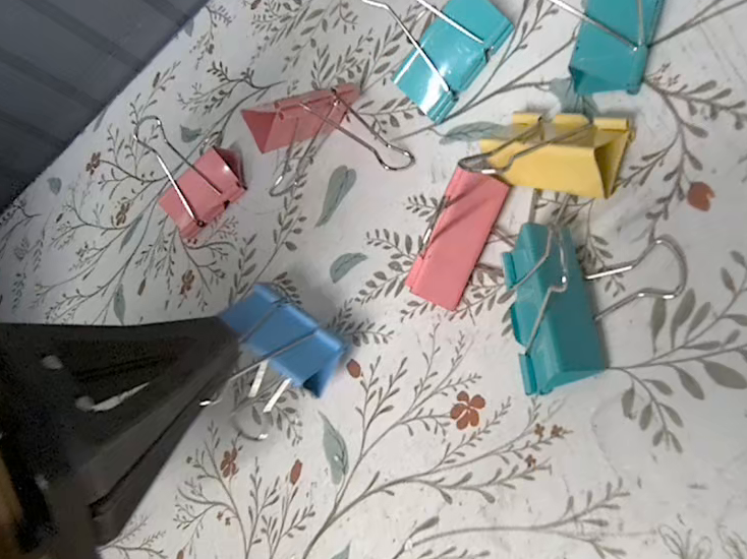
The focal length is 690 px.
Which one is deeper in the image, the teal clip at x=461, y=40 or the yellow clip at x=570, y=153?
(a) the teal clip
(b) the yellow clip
a
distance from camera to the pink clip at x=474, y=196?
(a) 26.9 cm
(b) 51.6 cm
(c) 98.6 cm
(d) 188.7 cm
a
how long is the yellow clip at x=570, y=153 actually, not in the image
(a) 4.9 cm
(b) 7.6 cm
a
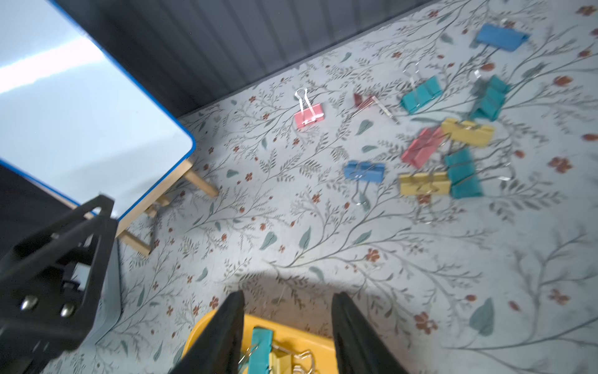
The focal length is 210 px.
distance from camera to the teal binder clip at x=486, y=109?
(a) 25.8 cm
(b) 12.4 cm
a
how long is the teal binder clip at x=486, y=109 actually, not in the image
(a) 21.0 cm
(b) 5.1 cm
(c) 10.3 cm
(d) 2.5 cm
b
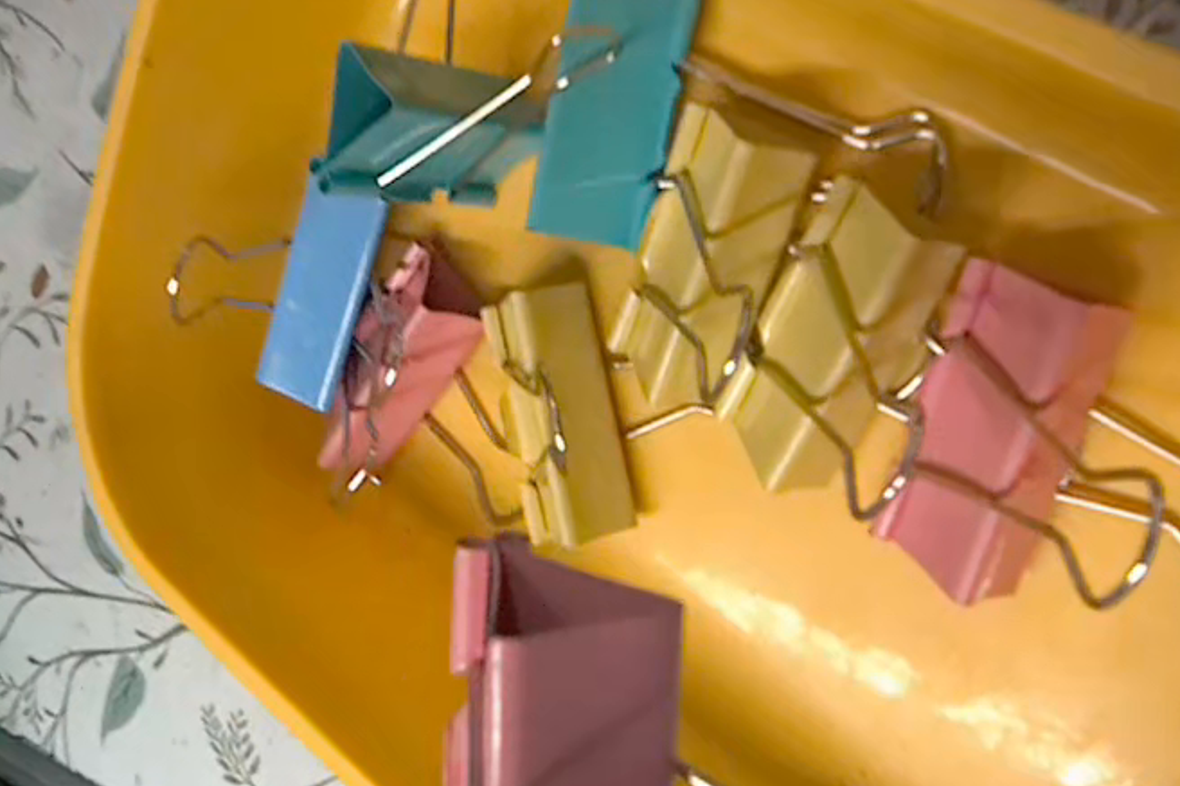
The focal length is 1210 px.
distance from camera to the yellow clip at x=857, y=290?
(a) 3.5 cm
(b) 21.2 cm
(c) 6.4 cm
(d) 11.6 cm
b
